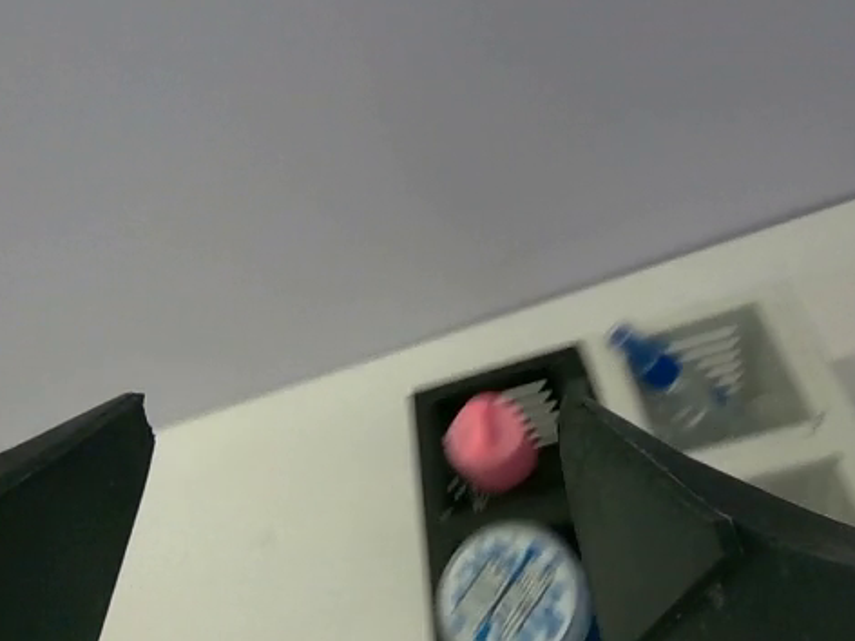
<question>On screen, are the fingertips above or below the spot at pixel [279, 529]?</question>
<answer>Above.</answer>
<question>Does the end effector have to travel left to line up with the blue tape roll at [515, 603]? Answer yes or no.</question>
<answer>No.</answer>
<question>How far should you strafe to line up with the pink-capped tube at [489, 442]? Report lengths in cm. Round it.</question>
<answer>right 6</answer>
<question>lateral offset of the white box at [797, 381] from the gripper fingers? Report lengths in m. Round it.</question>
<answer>right 0.21</answer>
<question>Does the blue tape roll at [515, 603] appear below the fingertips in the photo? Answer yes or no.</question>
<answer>Yes.</answer>
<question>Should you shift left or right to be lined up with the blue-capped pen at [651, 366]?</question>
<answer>right</answer>
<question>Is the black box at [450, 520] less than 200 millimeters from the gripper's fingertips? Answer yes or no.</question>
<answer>No.</answer>
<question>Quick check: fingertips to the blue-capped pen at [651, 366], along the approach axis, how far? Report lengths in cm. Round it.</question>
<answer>15</answer>
